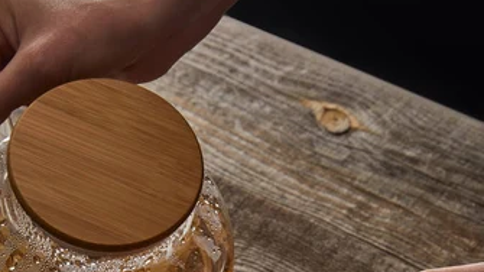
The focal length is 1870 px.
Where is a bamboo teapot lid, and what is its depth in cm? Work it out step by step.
Position in the image: (106, 164)
Endpoints: (9, 143), (200, 185)
Span in the image = sqrt((200 - 9)^2 + (185 - 143)^2) = 196 px
Physical span ≈ 8.5 cm
Distance from the camera = focal length * physical span / span in the image = 1870 * 8.5 / 196 = 81.1 cm
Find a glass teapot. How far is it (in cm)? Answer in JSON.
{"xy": [94, 251], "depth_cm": 79.6}
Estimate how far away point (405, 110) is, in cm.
109.2
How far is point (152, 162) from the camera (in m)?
0.814
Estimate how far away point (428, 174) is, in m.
1.060
